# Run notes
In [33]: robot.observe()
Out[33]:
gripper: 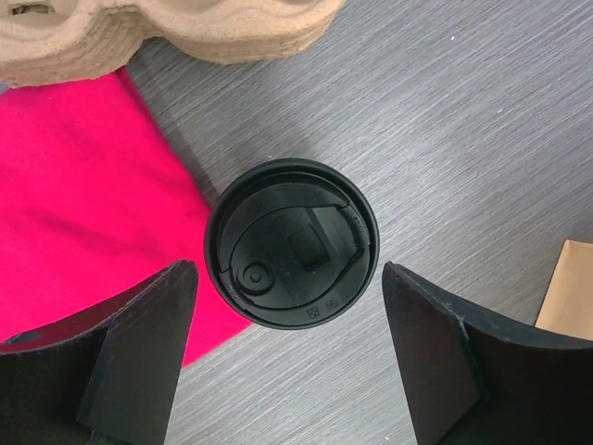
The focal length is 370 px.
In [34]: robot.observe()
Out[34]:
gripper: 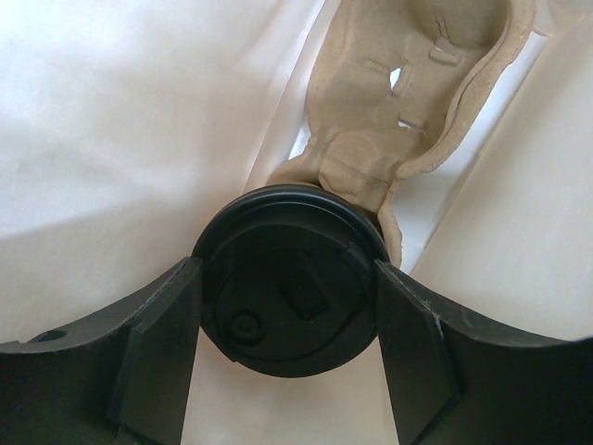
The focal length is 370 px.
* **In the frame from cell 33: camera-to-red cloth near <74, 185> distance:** 9.2 inches.
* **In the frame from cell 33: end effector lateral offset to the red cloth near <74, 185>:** 5.5 inches to the left.
